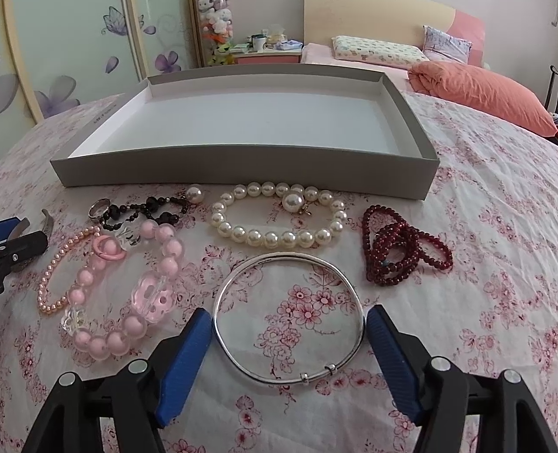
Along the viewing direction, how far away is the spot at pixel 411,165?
Approx. 14.8 cm.
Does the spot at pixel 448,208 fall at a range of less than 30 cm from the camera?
Yes.
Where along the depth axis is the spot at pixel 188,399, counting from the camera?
Approx. 9.5 cm.
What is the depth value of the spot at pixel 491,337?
Approx. 10.1 cm.
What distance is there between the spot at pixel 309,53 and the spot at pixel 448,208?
Approx. 177.9 cm.
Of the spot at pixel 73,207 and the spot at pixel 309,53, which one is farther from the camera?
The spot at pixel 309,53.
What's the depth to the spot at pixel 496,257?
Approx. 13.5 cm.
